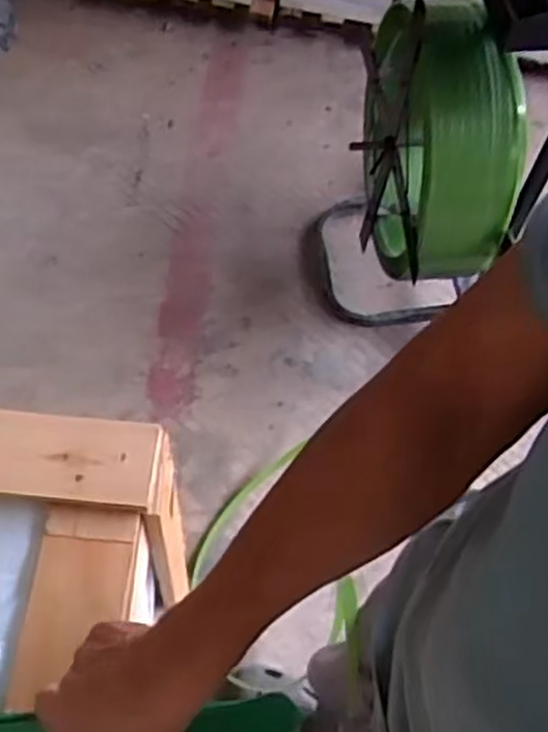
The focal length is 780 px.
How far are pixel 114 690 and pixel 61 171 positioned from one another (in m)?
1.735

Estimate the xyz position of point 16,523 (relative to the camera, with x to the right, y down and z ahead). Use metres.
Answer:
(-0.221, 0.135, 0.657)

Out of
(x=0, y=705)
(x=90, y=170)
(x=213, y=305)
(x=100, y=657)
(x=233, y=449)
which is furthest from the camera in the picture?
(x=90, y=170)

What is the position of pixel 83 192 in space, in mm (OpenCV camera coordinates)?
(-484, -439, 1952)

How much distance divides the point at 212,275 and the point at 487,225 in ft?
2.274

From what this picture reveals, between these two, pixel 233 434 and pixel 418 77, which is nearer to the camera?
pixel 418 77

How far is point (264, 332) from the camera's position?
1.790 m

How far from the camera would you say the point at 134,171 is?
6.681ft

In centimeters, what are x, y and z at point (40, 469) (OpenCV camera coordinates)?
(-20.4, 9.1, 67.0)

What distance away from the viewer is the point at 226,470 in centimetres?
159.4

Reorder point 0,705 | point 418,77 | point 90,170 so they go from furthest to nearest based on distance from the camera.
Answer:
point 90,170 → point 418,77 → point 0,705

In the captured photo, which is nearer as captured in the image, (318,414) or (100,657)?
(100,657)

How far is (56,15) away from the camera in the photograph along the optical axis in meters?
2.312

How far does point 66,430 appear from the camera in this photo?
2.277 feet

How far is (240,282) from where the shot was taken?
1874 mm

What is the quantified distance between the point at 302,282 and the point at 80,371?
57.9cm

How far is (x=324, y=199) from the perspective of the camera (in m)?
2.048

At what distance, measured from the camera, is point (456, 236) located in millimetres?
1432

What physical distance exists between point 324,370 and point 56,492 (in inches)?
44.85

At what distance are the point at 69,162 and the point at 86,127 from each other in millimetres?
146

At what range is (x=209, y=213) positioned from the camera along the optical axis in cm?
200.1

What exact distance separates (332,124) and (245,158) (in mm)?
267
